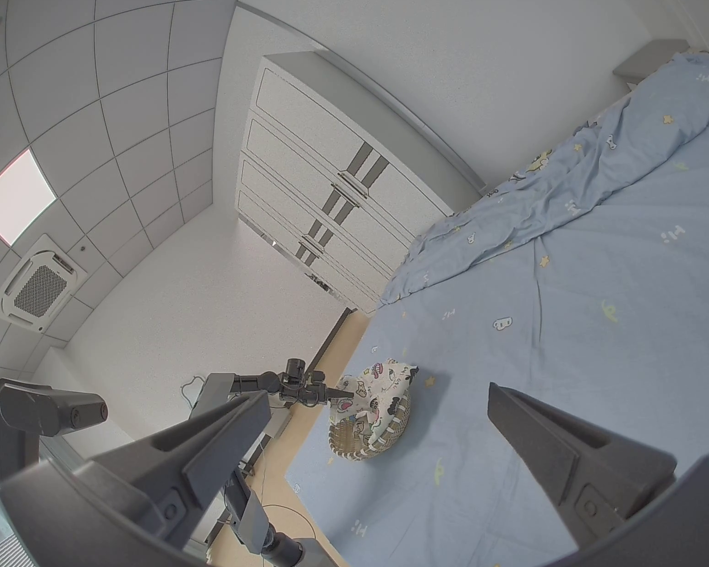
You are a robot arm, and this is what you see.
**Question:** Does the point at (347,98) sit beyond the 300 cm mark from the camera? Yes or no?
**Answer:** no

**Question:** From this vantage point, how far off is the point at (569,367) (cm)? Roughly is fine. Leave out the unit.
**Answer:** 29

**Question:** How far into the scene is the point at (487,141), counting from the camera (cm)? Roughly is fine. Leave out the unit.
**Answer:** 127

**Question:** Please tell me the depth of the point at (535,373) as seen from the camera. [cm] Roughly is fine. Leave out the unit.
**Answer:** 34

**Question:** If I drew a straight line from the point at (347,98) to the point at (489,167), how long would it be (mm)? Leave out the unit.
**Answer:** 1057

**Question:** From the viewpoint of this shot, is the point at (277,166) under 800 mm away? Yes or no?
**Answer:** no

